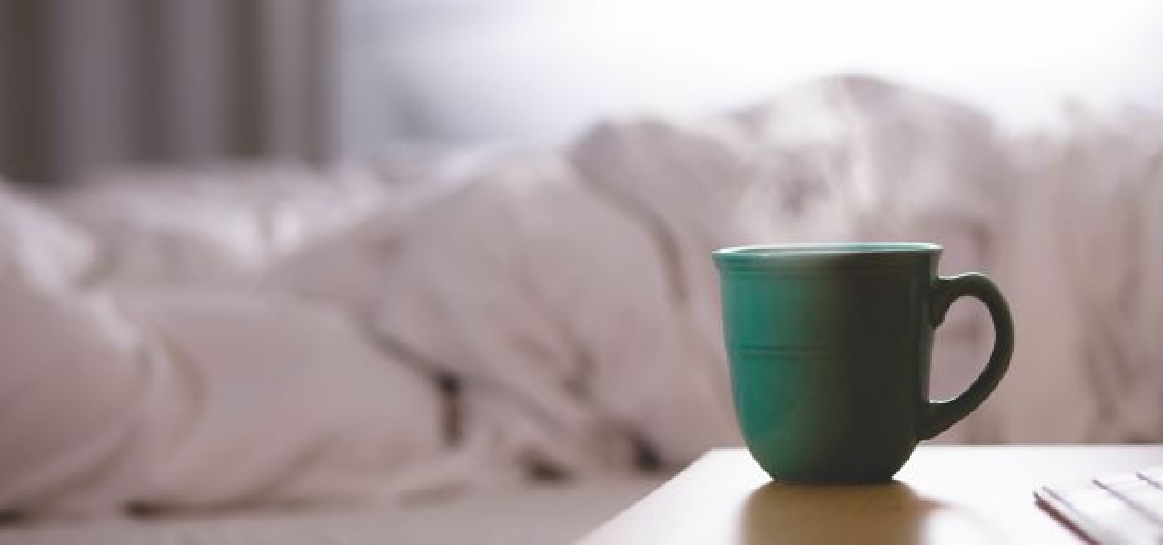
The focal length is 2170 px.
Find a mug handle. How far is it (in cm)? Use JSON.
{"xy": [996, 360], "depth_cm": 90.5}
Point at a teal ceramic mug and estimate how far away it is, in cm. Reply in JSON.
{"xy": [845, 353], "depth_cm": 87.5}
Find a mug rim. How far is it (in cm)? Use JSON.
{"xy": [820, 251], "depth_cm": 87.8}
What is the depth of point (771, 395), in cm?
89.2
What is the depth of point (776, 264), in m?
0.875
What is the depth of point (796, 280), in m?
0.873
